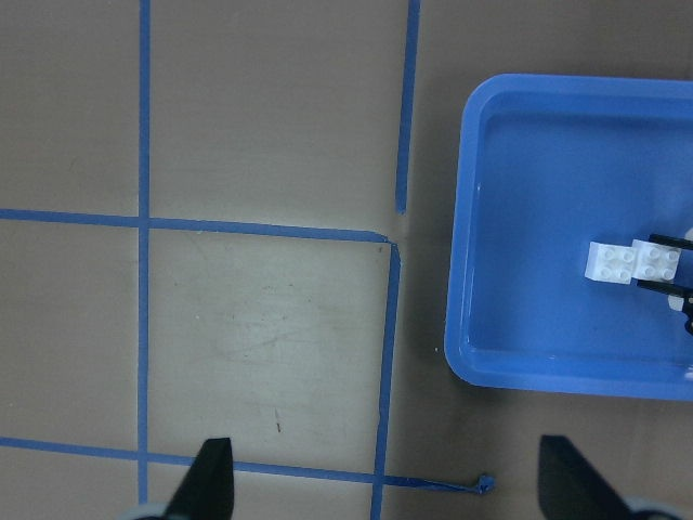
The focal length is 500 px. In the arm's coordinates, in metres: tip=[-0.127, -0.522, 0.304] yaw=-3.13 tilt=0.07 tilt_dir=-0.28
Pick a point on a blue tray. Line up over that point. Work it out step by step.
Blue tray: at (574, 161)
Going straight down, the gripper lands at: (386, 291)
Gap right in the image ≈ 0.167 m
Gap up in the image ≈ 0.114 m
Image right, in the arm's axes = (cos(yaw), sin(yaw)) = (cos(-3.13), sin(-3.13)) = (-1.000, -0.012)
Image up, in the arm's axes = (-sin(yaw), cos(yaw)) = (0.012, -1.000)
Move = gap right × image right + gap up × image up = 0.167 × (-1.000, -0.012) + 0.114 × (0.012, -1.000) = (-0.166, -0.116) m
Target = tip + move = (-0.127, -0.522) + (-0.166, -0.116) = (-0.293, -0.638) m
Distance to move = √((-0.166)² + (-0.116)²) = 0.203 m
Already lined up (within 0.02 m)? 0.203 ≥ 0.02, so no
